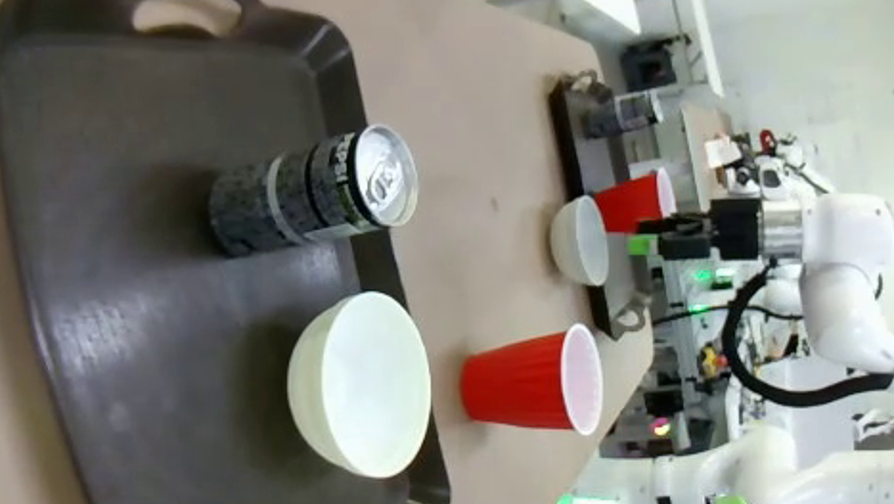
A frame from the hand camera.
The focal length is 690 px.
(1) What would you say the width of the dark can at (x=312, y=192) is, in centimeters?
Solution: Looks like 4.8 centimeters.
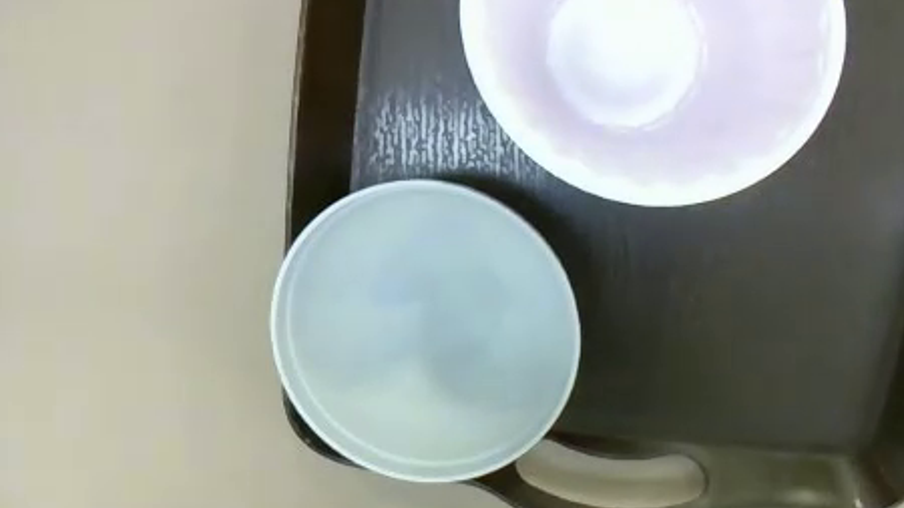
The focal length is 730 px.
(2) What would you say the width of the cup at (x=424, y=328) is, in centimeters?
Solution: Looks like 11.7 centimeters.
